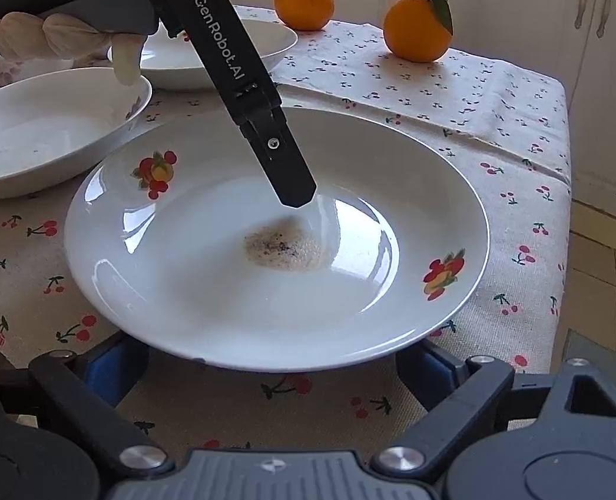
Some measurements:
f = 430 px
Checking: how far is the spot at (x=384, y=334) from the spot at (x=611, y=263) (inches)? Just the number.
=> 48
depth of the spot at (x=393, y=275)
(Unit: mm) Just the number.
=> 173
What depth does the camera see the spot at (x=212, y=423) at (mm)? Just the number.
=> 138
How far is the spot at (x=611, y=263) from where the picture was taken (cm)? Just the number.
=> 104
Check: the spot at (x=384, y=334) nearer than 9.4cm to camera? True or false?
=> false
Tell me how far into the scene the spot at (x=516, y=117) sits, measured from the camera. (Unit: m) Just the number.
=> 0.37
